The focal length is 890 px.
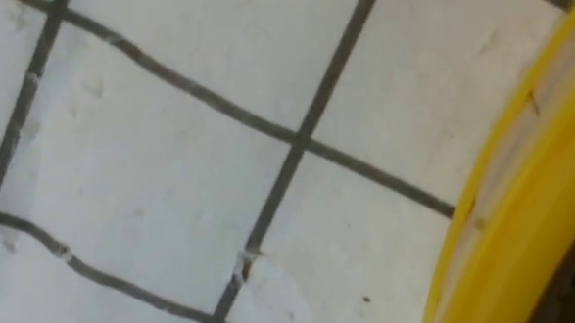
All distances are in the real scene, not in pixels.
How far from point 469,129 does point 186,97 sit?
4.8 centimetres

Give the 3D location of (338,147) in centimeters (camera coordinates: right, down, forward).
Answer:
(0.9, -0.2, 15.0)

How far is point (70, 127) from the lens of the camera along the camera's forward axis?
0.532ft

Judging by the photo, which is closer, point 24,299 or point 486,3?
point 486,3

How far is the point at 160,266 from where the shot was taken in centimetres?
16.3

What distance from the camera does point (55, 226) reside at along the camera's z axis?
0.548 ft

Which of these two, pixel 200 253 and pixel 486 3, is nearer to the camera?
pixel 486 3

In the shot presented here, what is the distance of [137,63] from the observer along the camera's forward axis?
6.13 inches

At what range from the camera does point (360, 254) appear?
153 millimetres

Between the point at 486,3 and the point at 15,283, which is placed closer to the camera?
the point at 486,3

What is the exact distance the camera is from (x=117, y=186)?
0.532 feet

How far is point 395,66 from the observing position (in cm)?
14.4

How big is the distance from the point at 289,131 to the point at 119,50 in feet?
0.105

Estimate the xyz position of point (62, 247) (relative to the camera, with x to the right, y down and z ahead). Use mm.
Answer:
(-41, 16, 168)

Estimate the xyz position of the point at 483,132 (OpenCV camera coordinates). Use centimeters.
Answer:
(3.2, -0.5, 14.3)

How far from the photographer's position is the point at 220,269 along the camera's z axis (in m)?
0.160

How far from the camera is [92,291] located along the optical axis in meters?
0.168

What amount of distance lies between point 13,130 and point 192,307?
4.4 centimetres

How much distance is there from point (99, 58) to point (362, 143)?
4.7 centimetres

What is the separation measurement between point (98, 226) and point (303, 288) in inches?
1.53
